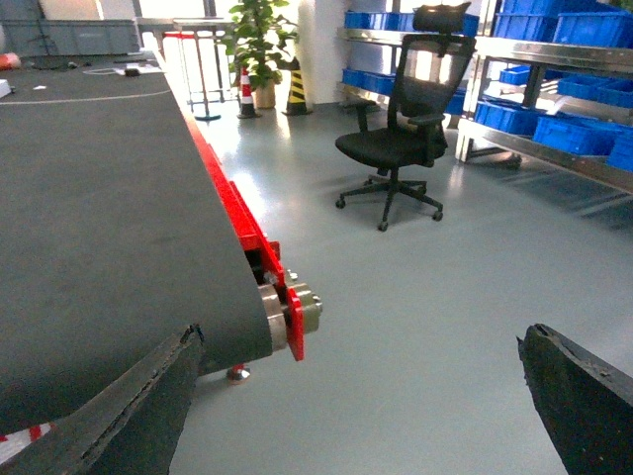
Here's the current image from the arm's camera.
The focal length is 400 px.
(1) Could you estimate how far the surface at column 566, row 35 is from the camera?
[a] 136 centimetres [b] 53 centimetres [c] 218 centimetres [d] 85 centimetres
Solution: c
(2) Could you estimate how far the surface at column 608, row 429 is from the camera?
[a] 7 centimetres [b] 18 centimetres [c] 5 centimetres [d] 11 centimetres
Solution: a
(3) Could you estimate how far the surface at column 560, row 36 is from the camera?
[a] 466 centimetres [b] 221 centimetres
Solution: b
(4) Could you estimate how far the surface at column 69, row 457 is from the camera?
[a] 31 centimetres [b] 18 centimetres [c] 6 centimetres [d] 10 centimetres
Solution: c
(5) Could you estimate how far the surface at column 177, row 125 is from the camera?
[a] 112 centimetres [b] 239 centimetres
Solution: a
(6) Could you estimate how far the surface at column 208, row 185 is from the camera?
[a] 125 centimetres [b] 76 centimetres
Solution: b
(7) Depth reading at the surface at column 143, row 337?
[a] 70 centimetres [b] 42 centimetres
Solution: b
